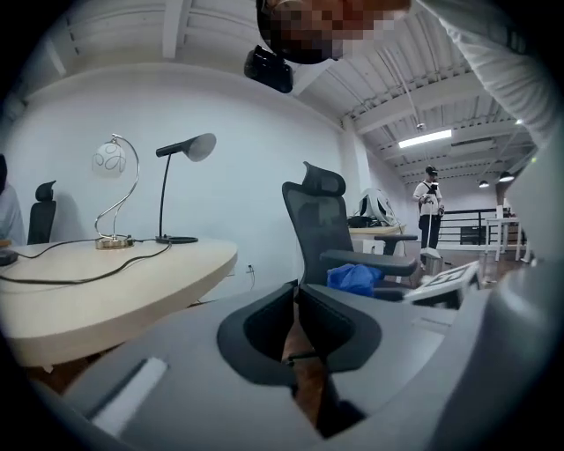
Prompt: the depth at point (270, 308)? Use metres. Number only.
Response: 0.078

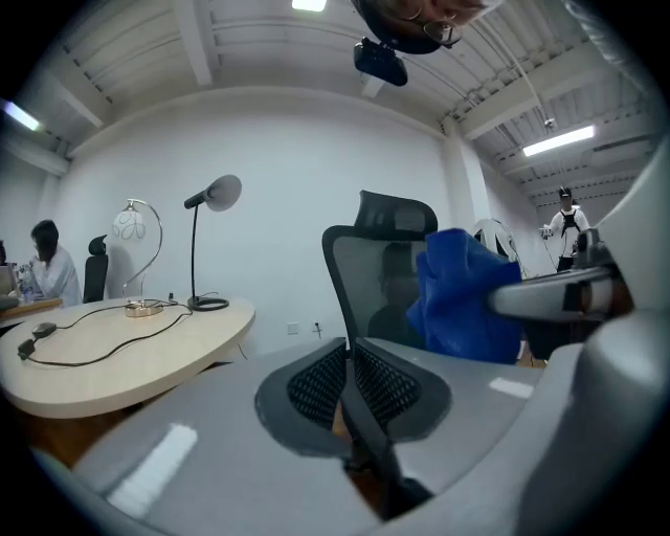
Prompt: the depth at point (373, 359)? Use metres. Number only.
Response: 0.087

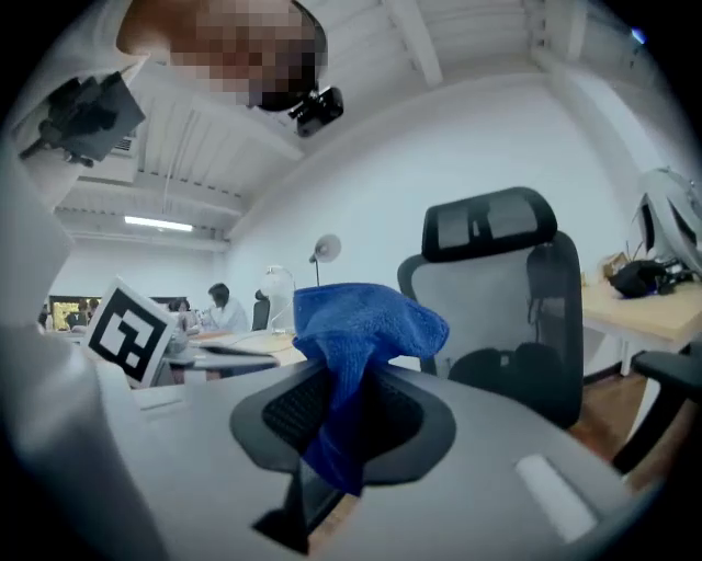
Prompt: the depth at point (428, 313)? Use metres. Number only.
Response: 0.102

